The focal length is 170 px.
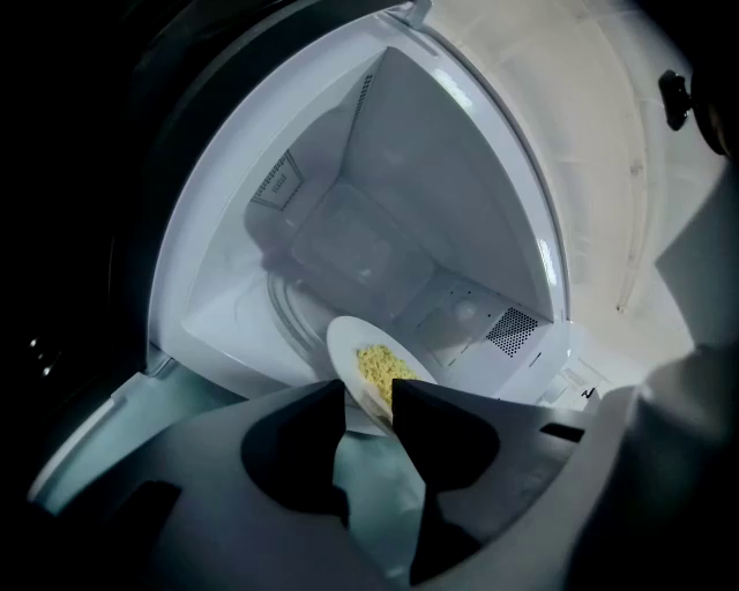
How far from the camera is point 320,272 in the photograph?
0.340m

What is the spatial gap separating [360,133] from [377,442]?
0.976ft

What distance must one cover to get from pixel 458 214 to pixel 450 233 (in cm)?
5.9

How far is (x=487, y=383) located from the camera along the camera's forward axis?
0.179m

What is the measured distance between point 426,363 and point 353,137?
0.316 metres

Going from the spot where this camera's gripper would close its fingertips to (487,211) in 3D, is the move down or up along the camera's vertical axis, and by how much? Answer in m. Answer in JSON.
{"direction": "up", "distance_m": 0.121}

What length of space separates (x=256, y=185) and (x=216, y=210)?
0.023 metres

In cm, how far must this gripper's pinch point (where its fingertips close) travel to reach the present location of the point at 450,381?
16.9

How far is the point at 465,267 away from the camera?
267 millimetres

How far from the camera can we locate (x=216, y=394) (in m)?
0.088

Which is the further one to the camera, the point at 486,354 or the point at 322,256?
the point at 322,256

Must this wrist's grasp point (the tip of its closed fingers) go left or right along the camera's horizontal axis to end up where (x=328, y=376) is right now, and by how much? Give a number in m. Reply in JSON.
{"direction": "left", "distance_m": 0.038}

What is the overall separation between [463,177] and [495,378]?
0.718 feet

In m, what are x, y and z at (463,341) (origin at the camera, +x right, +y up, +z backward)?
(0.143, -0.068, -0.239)

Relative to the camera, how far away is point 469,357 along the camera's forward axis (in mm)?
219

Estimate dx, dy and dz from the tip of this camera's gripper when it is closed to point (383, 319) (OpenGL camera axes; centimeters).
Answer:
(2.9, -0.1, -29.4)

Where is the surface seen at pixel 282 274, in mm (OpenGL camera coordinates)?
(-107, 27, -205)

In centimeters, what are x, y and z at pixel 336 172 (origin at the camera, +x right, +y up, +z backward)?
(-4.8, 18.8, -23.2)

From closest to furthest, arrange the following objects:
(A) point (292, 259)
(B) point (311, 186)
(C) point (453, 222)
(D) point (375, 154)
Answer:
(D) point (375, 154) → (C) point (453, 222) → (B) point (311, 186) → (A) point (292, 259)

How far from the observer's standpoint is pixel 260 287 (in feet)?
0.490

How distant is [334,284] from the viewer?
0.353 metres

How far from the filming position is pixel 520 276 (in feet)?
0.490

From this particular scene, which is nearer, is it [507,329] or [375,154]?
[375,154]

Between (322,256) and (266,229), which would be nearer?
(266,229)

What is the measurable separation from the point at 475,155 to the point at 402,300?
1.114ft

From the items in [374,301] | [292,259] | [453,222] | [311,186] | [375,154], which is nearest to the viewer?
[375,154]

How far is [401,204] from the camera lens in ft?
0.806
